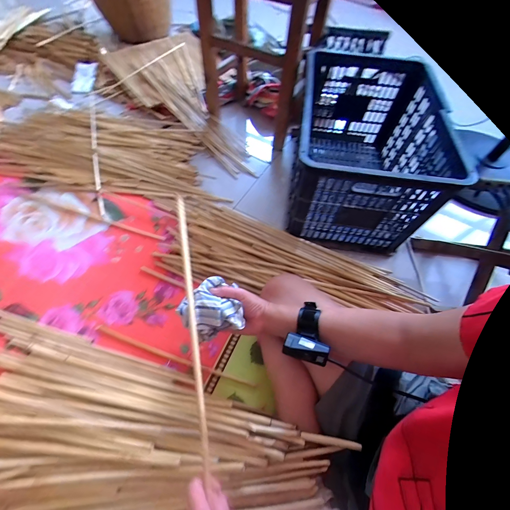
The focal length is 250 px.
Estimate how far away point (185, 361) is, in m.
0.544
